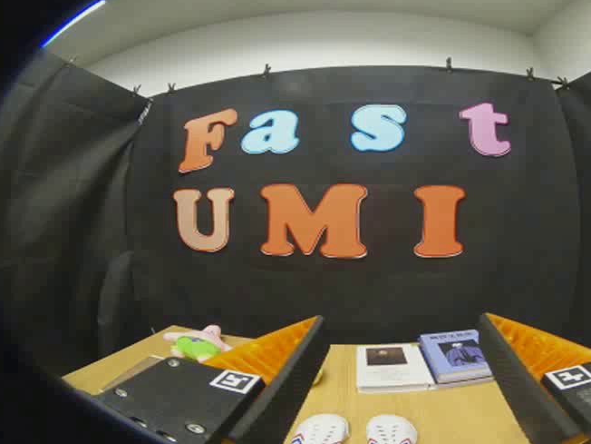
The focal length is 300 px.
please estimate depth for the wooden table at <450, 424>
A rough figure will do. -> approx. 40 centimetres
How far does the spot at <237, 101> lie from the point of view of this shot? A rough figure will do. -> approx. 116 centimetres
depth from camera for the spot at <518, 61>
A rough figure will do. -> approx. 137 centimetres
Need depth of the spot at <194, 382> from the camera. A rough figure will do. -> approx. 9 centimetres
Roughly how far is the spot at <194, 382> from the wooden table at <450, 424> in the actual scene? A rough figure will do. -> approx. 59 centimetres
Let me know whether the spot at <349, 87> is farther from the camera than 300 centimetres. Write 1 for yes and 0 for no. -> 0
